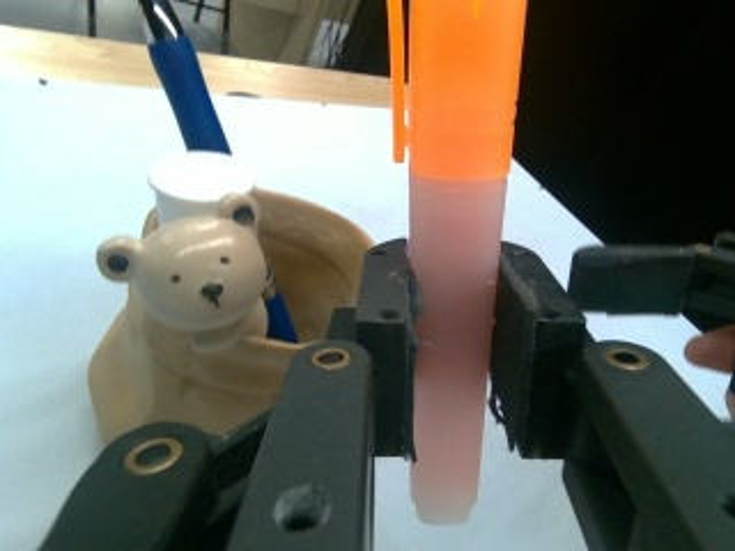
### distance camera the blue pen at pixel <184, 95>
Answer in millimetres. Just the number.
139

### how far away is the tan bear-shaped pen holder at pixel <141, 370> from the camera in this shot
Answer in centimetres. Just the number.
14.1

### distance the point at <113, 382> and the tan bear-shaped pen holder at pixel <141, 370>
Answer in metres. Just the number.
0.019

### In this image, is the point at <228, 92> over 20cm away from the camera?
Yes.

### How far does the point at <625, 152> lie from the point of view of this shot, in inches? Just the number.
36.4

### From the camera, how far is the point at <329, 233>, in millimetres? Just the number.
181

